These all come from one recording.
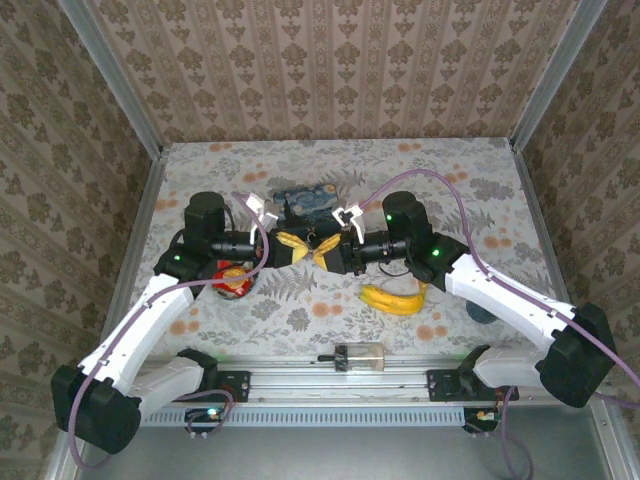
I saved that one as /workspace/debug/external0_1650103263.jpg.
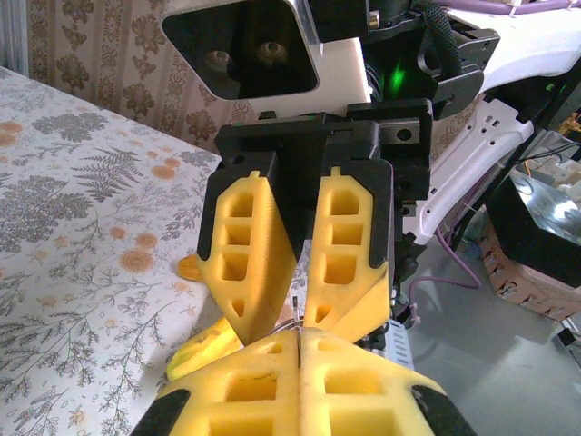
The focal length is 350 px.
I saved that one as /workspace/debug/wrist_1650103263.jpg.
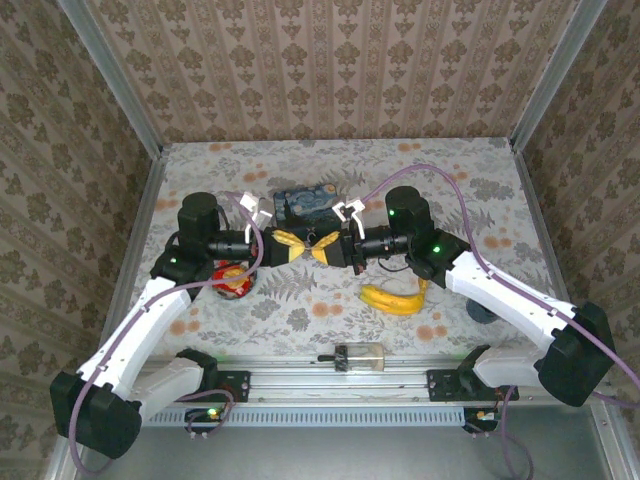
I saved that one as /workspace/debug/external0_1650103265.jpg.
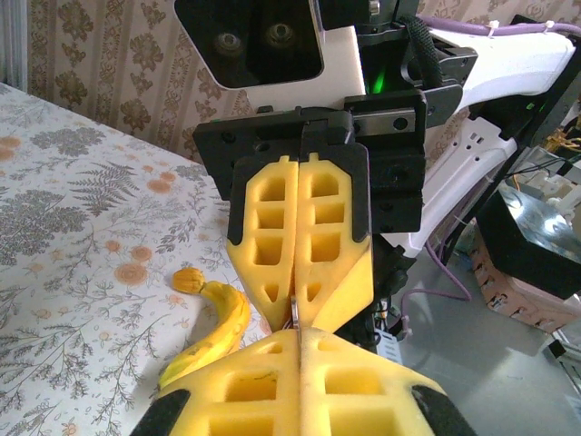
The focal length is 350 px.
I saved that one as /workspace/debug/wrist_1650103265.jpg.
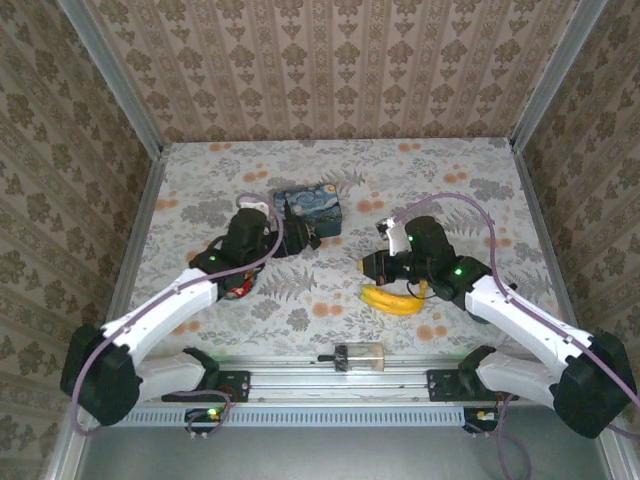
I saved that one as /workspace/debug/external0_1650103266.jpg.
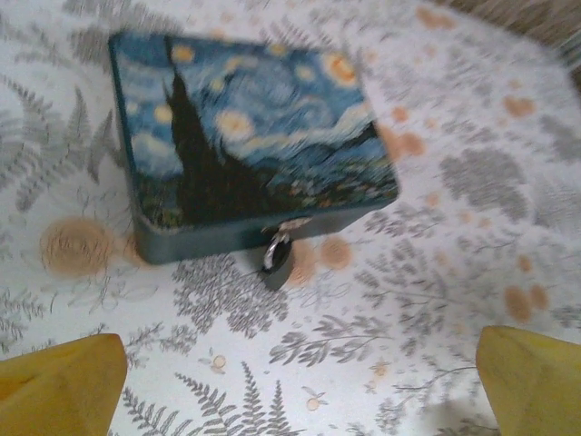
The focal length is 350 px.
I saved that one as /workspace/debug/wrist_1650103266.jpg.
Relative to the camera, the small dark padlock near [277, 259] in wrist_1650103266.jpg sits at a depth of 244 mm.
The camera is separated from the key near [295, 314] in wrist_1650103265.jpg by 111 mm.
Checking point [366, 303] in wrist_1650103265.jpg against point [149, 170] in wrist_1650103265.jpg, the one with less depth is point [366, 303] in wrist_1650103265.jpg.
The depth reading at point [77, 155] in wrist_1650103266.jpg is 241 mm.
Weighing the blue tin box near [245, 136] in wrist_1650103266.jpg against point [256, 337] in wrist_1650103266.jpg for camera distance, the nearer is the blue tin box near [245, 136] in wrist_1650103266.jpg.
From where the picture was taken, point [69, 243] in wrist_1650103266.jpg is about 220 mm away.
